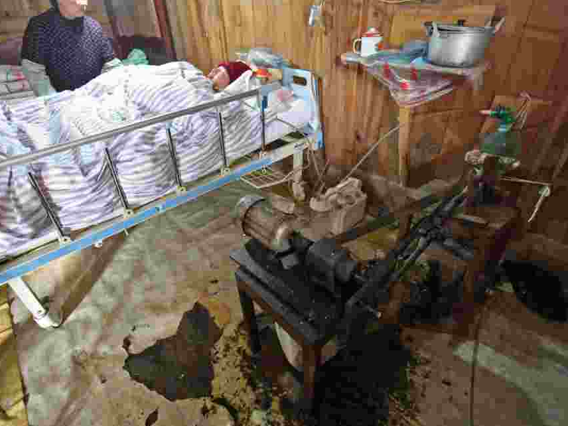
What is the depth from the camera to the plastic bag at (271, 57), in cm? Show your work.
Edge pixels: (250, 59), (289, 62)
Actual span parallel to the image plane: about 35.1 cm
Apparent span = sqrt((289 - 250)^2 + (62 - 59)^2) = 39 px
Focal length: about 310 px
Depth = focal length * actual span / apparent span = 310 * 35.1 / 39 = 279.0 cm
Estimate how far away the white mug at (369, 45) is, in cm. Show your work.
Edge pixels: (352, 43), (382, 42)
Actual span parallel to the image plane: about 18.7 cm
Apparent span = sqrt((382 - 352)^2 + (43 - 42)^2) = 30 px
Depth = focal length * actual span / apparent span = 310 * 18.7 / 30 = 193.2 cm
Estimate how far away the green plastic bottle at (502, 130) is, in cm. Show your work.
Edge pixels: (499, 105), (497, 157)
Actual span parallel to the image plane: about 30.1 cm
Apparent span = sqrt((499 - 497)^2 + (157 - 105)^2) = 52 px
Depth = focal length * actual span / apparent span = 310 * 30.1 / 52 = 179.4 cm
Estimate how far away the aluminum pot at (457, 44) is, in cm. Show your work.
Edge pixels: (425, 26), (499, 27)
Actual span parallel to the image plane: about 36.3 cm
Apparent span = sqrt((499 - 425)^2 + (27 - 26)^2) = 74 px
Depth = focal length * actual span / apparent span = 310 * 36.3 / 74 = 152.1 cm
